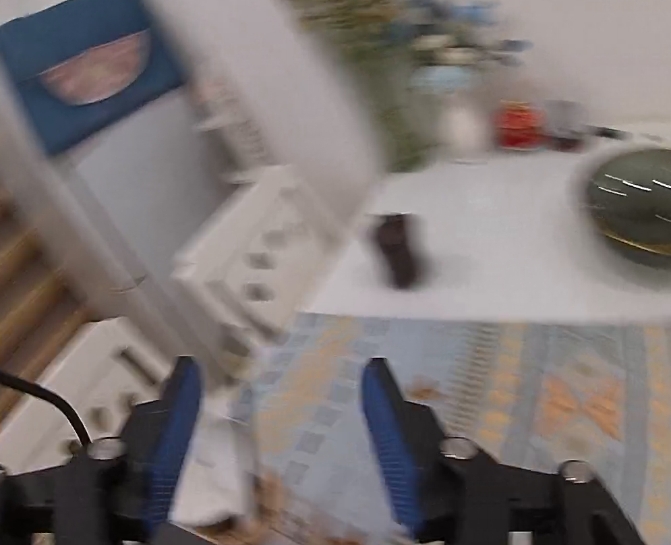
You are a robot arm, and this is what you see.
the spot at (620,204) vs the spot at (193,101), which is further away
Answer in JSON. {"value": "spot at (193,101)"}
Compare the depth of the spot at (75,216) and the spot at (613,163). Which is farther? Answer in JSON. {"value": "spot at (75,216)"}
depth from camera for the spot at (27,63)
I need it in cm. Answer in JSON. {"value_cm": 68.4}
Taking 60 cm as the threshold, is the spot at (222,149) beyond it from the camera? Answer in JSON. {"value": true}
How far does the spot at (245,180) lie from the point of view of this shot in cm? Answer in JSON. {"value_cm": 104.6}
